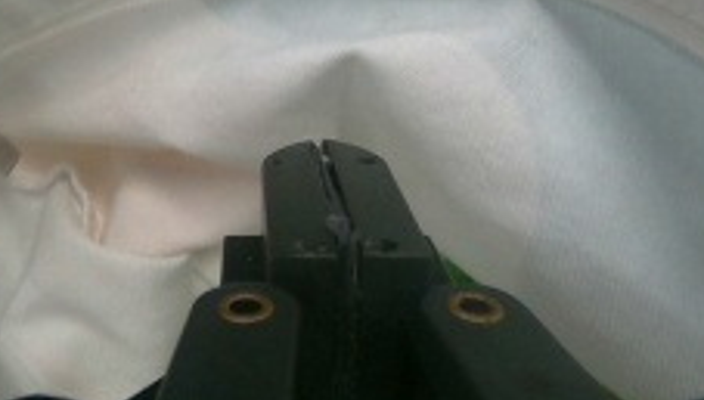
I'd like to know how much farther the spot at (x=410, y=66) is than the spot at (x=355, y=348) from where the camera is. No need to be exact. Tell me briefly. By about 6 centimeters.
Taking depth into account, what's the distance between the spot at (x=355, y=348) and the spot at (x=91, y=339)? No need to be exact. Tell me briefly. About 12 centimeters apart.
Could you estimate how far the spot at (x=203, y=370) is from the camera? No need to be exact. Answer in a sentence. I'd estimate 6 centimeters.
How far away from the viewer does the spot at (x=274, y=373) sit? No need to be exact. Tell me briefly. 6 centimeters from the camera.
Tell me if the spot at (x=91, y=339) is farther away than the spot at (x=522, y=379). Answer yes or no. yes
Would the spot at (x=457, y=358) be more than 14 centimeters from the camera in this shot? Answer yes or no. no
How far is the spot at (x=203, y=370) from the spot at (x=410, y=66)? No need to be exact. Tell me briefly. Somewhere around 10 centimeters.
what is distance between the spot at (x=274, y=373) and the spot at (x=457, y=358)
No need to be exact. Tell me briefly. roughly 2 centimeters
